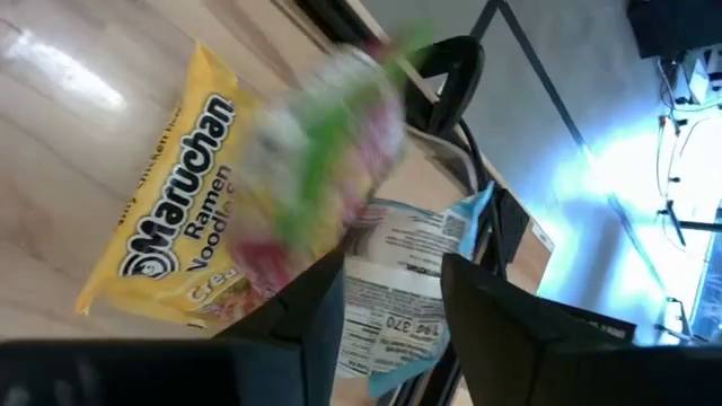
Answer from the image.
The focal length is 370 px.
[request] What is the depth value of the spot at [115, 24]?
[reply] 0.20 m
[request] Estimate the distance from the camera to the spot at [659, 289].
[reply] 3.41 m
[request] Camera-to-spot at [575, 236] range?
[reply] 2.42 m
